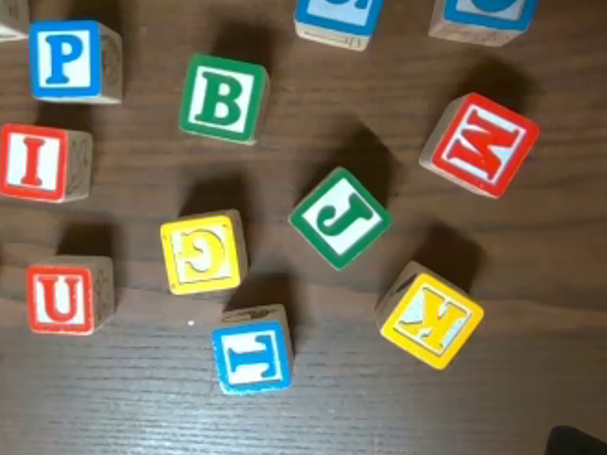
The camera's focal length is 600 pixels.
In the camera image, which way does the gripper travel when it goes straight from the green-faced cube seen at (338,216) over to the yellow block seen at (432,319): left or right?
Right.

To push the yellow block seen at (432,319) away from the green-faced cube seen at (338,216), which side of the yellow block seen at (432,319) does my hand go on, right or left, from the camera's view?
Left.

